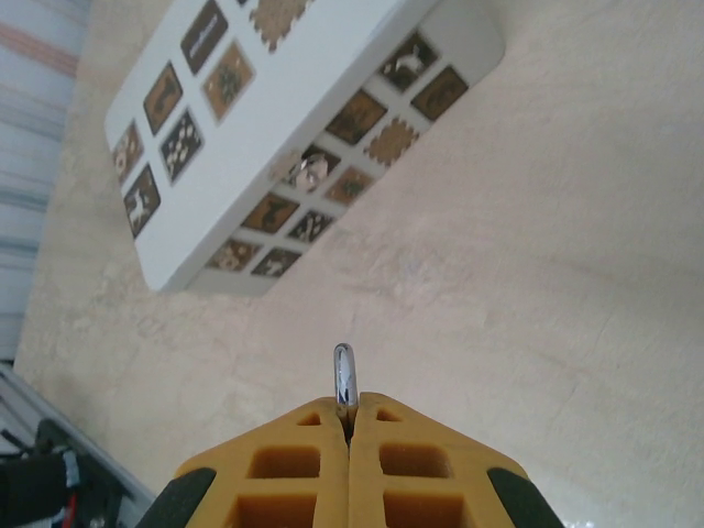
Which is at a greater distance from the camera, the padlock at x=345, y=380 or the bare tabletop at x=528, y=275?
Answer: the bare tabletop
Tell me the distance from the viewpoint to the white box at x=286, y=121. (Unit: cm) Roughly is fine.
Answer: about 21 cm
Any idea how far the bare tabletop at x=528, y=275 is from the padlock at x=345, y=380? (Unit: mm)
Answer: about 155 mm
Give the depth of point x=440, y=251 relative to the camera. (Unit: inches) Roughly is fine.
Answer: about 10 in
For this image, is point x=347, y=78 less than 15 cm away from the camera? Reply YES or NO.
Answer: NO
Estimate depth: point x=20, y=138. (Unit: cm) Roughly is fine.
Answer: about 65 cm
